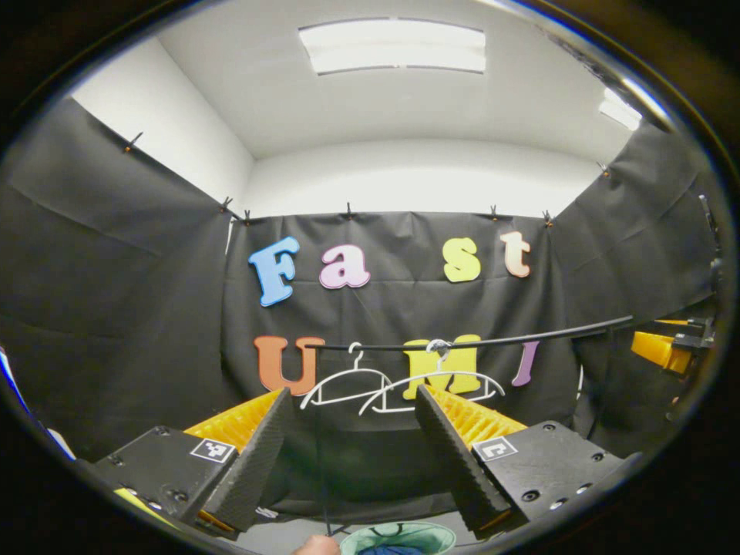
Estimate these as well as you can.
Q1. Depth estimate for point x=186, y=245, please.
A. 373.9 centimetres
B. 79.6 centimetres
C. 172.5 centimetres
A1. B

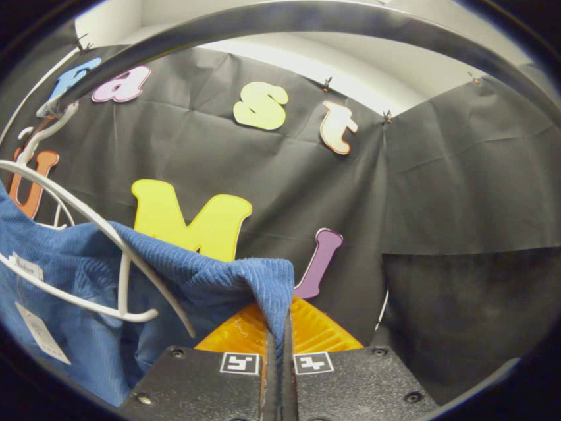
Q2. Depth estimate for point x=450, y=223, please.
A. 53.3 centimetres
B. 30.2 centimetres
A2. A

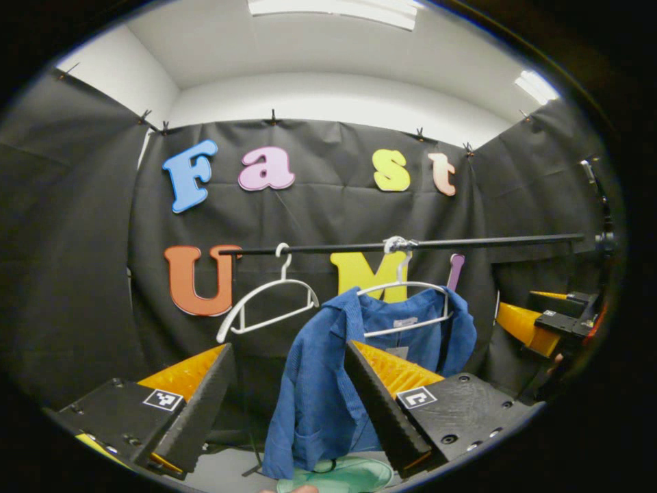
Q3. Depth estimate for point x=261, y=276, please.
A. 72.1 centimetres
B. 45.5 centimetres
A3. A

